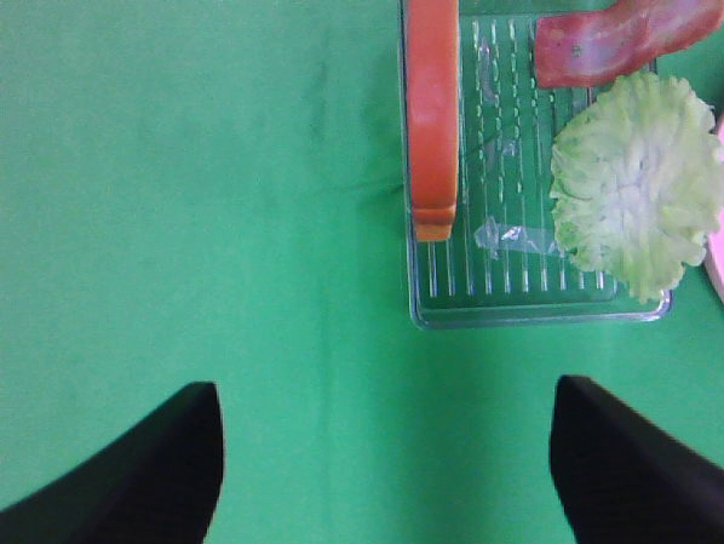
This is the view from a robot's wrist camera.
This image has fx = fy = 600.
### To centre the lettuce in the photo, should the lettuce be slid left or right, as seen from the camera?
left

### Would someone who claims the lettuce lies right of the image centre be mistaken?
no

